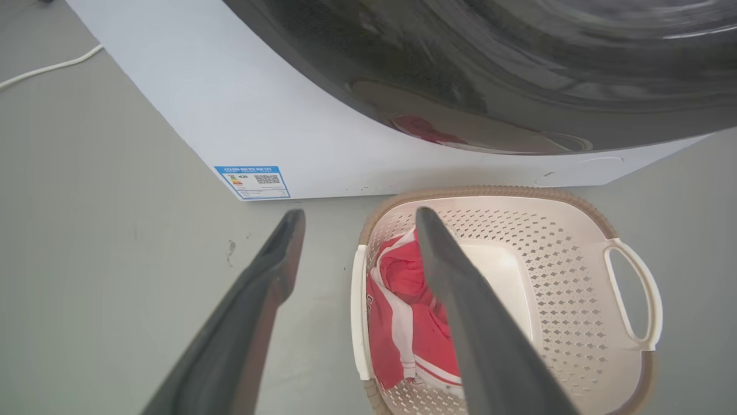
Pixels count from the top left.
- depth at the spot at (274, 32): 13.7 cm.
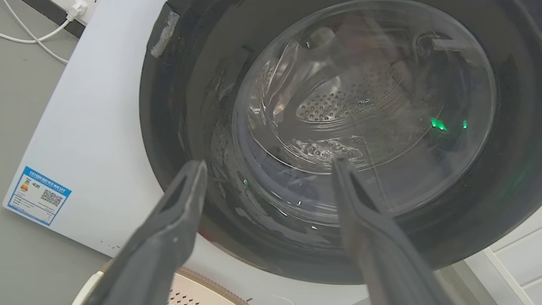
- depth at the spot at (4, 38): 78.2 cm.
